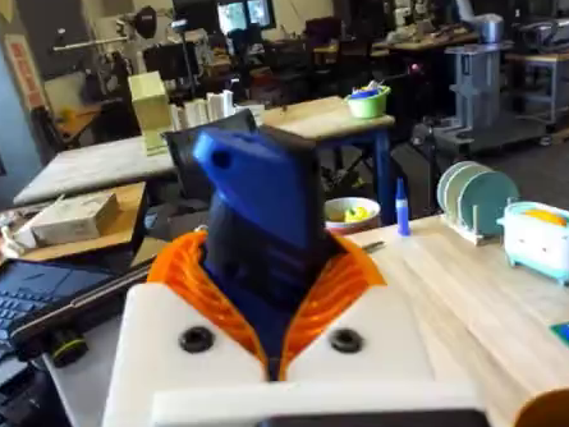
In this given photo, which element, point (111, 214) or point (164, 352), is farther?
point (111, 214)

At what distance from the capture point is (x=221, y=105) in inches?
86.61

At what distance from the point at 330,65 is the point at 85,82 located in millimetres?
2470

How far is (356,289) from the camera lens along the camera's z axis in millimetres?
136

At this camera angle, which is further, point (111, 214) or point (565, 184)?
point (565, 184)

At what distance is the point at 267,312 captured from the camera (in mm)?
154

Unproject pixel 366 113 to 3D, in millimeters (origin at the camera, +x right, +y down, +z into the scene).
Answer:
(363, -449, 2096)

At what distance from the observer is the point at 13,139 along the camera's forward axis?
2533 mm

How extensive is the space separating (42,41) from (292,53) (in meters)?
2.414

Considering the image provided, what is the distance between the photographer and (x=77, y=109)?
14.179ft

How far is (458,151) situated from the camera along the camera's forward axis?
299.9 centimetres

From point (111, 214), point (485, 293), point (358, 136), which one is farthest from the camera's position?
point (358, 136)

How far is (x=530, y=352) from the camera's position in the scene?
2.009 ft

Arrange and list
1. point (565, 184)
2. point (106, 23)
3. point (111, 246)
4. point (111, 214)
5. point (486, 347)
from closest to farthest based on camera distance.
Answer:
point (486, 347), point (111, 246), point (111, 214), point (565, 184), point (106, 23)

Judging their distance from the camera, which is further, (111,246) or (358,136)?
(358,136)

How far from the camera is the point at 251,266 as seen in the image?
0.152 meters

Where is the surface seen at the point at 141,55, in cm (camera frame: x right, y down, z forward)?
(-142.6, -157.2, 456.7)

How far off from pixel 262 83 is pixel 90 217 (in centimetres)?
355.4

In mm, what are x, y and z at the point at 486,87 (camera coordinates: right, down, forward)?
(1384, -868, 3258)

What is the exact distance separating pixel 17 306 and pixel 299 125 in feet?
5.065

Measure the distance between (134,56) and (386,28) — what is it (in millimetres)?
2601

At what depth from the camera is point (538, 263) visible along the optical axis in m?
0.767

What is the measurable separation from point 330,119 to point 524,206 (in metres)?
1.469
